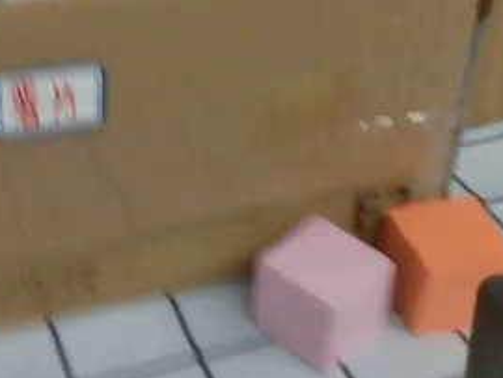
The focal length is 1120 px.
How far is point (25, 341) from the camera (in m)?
0.42
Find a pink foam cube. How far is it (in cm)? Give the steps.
Position in the image: (321, 282)
Opposite edges: (262, 253), (381, 333)
Size in pixels = √((381 − 262)² + (333 − 253)²) = 143 px
True size ≈ 5.6 cm
Depth = focal length × true size / size in pixels = 1120 × 5.6 / 143 = 43.9 cm
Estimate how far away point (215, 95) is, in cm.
38.4
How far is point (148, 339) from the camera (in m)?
0.42
